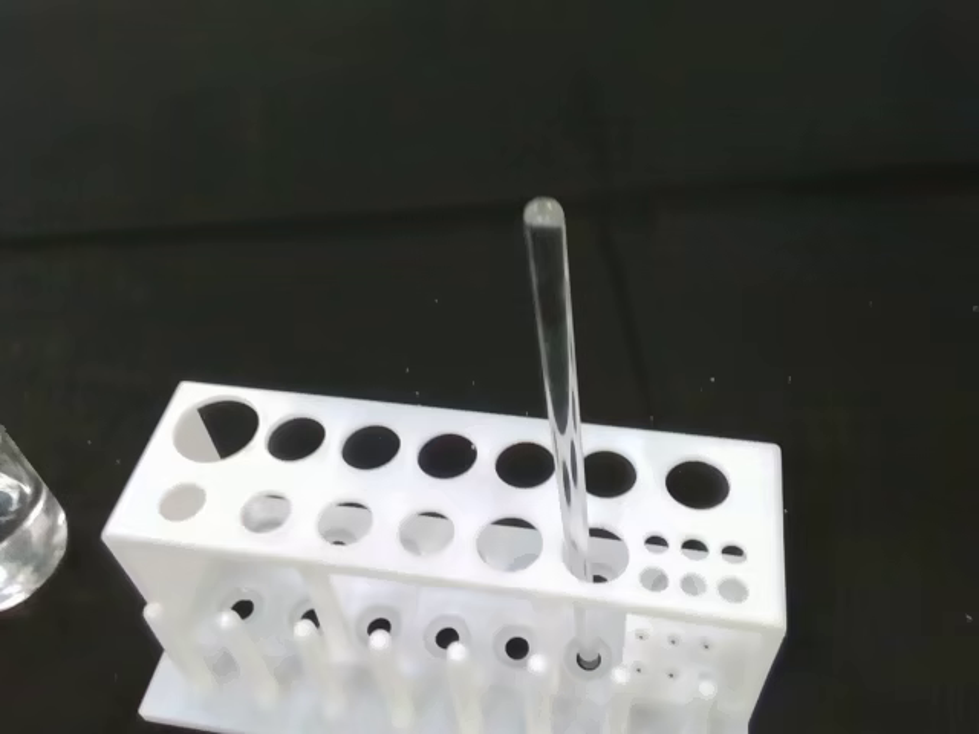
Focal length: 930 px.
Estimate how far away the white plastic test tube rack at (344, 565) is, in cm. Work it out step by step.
Actual size ≈ 22.6 cm
Edge pixels: (109, 547), (786, 618)
Size in the image = √((786 - 109)² + (618 - 547)²) = 681 px
Distance from the camera = focal length · actual size / size in the image = 930 · 22.6 / 681 = 30.9 cm
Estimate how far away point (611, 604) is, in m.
0.296
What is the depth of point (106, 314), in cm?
51.4
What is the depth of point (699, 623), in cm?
29.4
